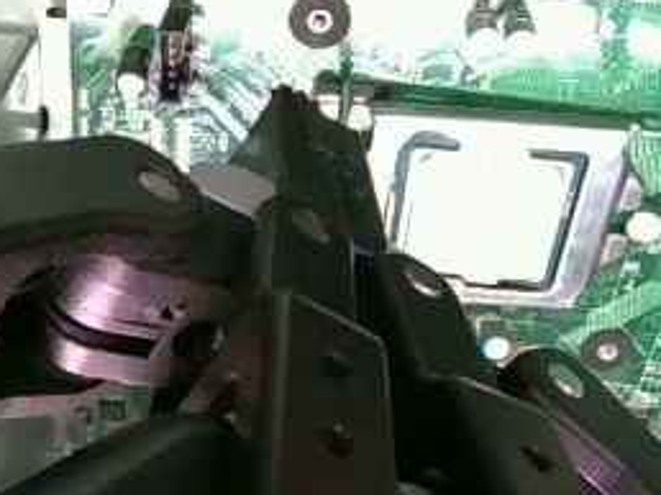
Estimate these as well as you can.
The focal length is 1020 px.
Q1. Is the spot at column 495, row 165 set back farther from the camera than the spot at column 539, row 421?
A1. Yes

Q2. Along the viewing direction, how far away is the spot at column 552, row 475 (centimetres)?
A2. The spot at column 552, row 475 lies at roughly 9.9 cm from the camera.

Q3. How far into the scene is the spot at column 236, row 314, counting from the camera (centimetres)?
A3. The spot at column 236, row 314 sits 11.3 cm from the camera.

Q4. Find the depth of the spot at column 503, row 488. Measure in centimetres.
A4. The scene depth at the spot at column 503, row 488 is 9.4 cm.

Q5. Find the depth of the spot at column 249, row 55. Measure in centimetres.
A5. The scene depth at the spot at column 249, row 55 is 20.2 cm.

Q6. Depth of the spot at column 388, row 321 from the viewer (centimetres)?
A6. The spot at column 388, row 321 sits 12.3 cm from the camera.

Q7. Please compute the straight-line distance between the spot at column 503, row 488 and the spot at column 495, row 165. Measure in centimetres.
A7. The spot at column 503, row 488 and the spot at column 495, row 165 are 12.5 cm apart.

